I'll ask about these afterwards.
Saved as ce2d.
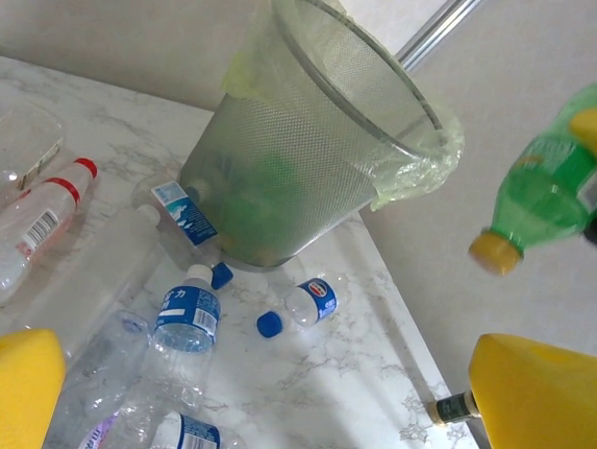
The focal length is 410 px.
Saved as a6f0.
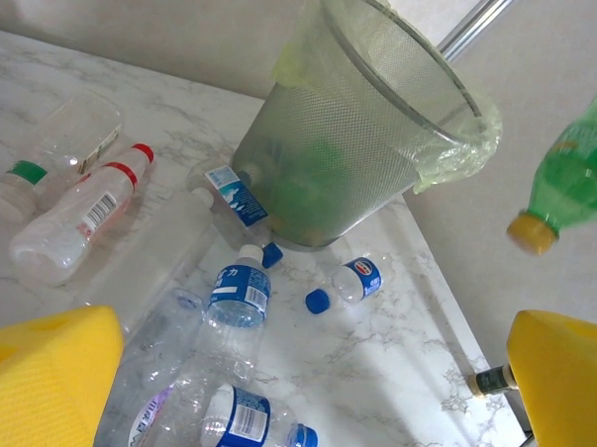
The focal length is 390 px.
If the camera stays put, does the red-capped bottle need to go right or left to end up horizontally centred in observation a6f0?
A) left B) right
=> B
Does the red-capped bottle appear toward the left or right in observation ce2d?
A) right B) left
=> B
